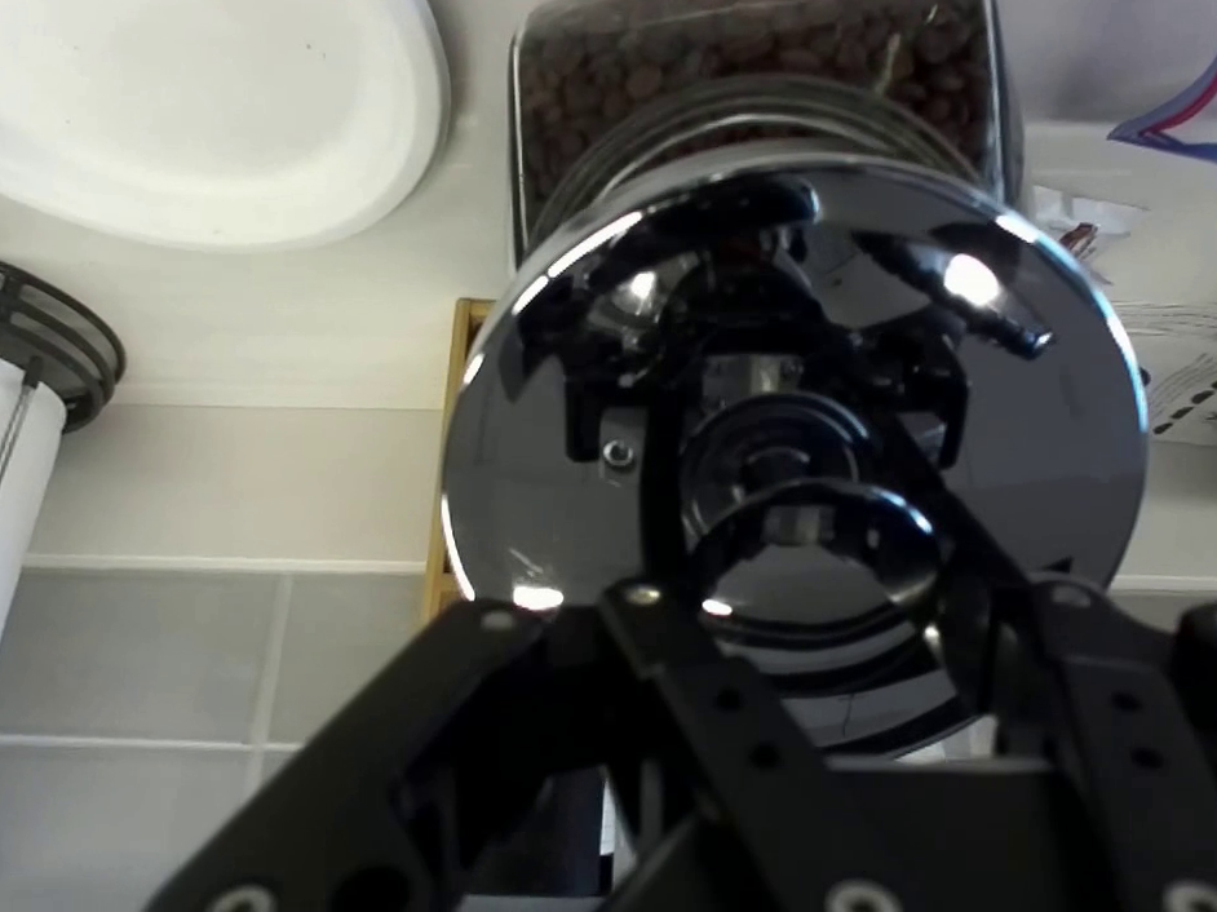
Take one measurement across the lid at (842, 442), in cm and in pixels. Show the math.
Actual size ≈ 13.1 cm
Opposite edges: (504, 299), (1119, 559)
Size in pixels = √((1119 − 504)² + (559 − 299)²) = 668 px
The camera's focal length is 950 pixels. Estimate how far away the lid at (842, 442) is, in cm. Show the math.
Distance = focal length × actual size ÷ size in pixels = 950 × 13.1 ÷ 668 = 18.6 cm
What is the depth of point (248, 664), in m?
0.549
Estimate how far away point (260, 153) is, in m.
0.388
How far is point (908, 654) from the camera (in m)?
0.181
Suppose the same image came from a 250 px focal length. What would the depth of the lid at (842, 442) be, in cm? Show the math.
Distance = focal length × actual size ÷ size in pixels = 250 × 13.1 ÷ 668 = 4.9 cm
